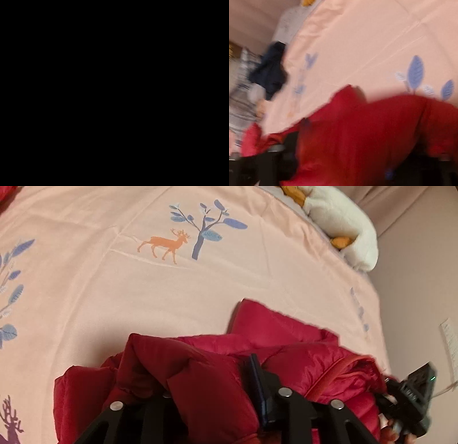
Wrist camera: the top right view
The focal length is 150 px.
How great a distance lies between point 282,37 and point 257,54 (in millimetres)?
710

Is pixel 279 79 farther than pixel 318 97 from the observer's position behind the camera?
Yes

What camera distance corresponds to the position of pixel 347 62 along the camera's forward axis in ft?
0.986

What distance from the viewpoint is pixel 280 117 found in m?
0.551

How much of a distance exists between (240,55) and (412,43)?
1.951 meters

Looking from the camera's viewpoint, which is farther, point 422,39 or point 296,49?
point 296,49

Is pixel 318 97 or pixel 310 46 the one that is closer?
pixel 318 97

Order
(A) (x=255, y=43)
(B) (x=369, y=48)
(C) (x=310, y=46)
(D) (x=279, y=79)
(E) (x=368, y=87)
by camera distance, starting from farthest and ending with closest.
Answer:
1. (A) (x=255, y=43)
2. (D) (x=279, y=79)
3. (C) (x=310, y=46)
4. (B) (x=369, y=48)
5. (E) (x=368, y=87)

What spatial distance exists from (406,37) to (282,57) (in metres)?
0.621

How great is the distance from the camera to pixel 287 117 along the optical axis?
477 millimetres

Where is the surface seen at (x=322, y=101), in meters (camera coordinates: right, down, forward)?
(-0.046, 0.020, 0.328)

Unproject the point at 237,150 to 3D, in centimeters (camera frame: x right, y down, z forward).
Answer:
(-73.3, 42.0, 76.8)

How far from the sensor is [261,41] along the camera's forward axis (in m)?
1.377

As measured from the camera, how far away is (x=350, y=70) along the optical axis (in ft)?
0.921

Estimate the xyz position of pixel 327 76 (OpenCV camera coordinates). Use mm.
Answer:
(-38, -39, 347)

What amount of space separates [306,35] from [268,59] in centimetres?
26.1

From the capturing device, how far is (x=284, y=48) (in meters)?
0.696

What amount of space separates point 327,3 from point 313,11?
6.1cm

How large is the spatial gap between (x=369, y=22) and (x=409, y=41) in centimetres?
12.9

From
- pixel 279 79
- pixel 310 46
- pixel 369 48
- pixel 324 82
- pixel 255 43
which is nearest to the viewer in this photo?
pixel 369 48

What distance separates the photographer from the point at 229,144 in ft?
2.522

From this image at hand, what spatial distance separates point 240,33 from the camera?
1.221m

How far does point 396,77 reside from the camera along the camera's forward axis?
0.617 feet
